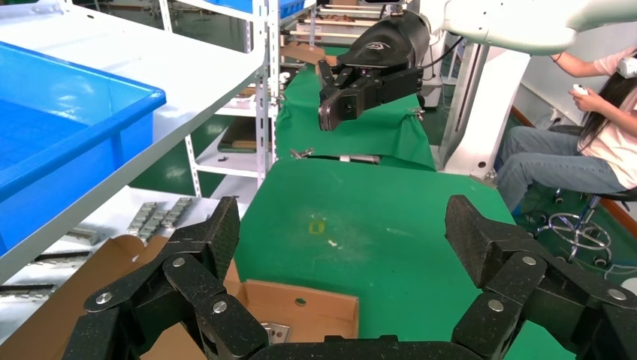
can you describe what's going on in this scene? it's a workshop or lab space with a green work surface in the middle and a robot arm with a black gripper hanging over it. there are white metal shelves on the left, and a person is sitting off to the right. black gripper fingers show at the bottom of the view.
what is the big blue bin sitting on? a white metal shelf
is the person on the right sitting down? yes, the person on the right is seated.
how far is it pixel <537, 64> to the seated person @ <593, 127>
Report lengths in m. Approximately 1.96 meters
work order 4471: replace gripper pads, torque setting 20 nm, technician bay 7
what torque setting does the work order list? the work order lists a torque setting of 20 nm.
